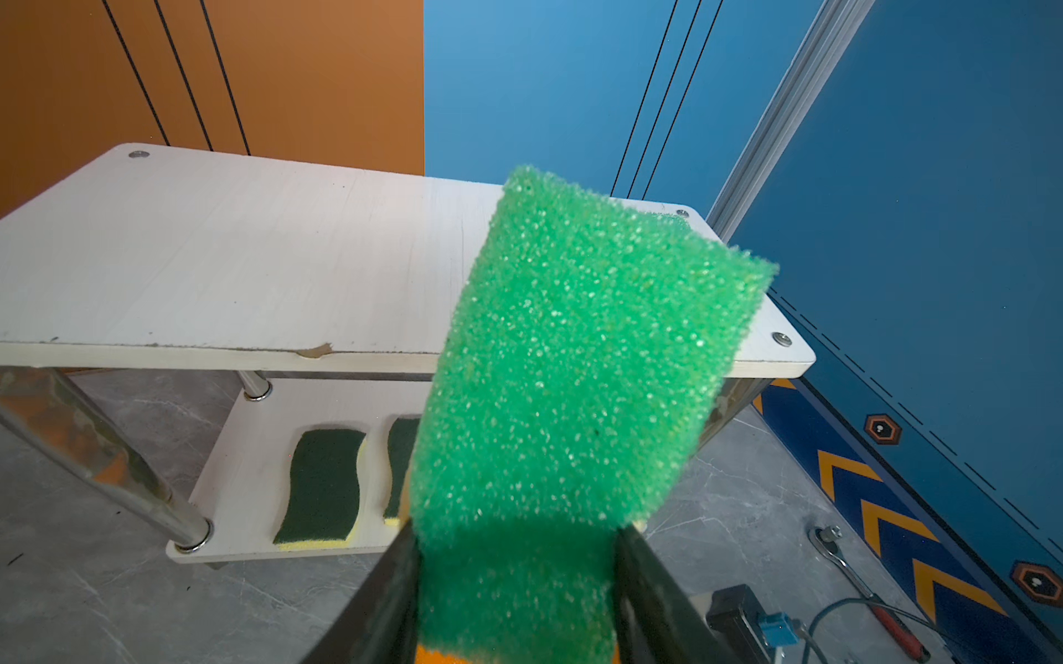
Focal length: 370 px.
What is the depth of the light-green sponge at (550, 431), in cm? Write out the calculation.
Real size ≈ 6.0 cm
Opposite edges: (432, 385), (675, 481)
Size in the image = √((675 − 432)² + (481 − 385)²) = 261 px
Distance = focal length × real size / size in the image = 370 × 6.0 / 261 = 8.5 cm
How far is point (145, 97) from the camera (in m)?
0.375
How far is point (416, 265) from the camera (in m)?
0.249
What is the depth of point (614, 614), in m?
0.082
